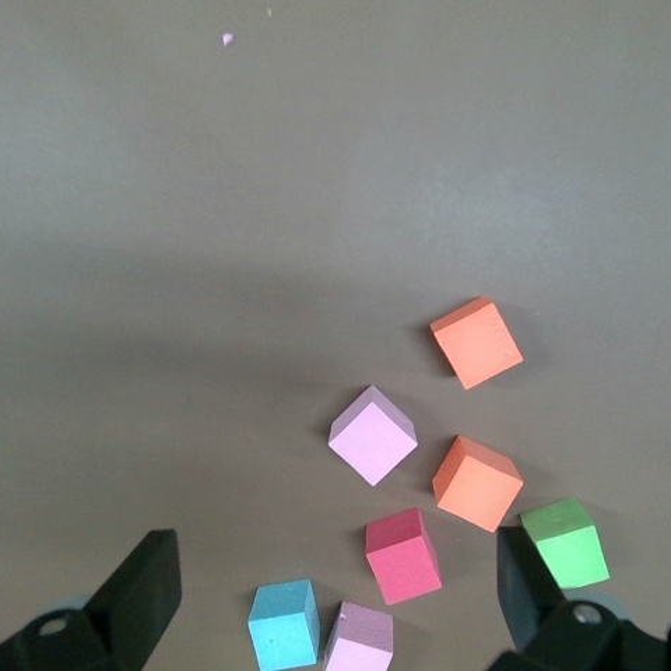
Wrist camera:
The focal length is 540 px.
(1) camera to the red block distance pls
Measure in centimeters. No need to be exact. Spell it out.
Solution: fifty-three centimetres
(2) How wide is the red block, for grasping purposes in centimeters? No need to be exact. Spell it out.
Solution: six centimetres
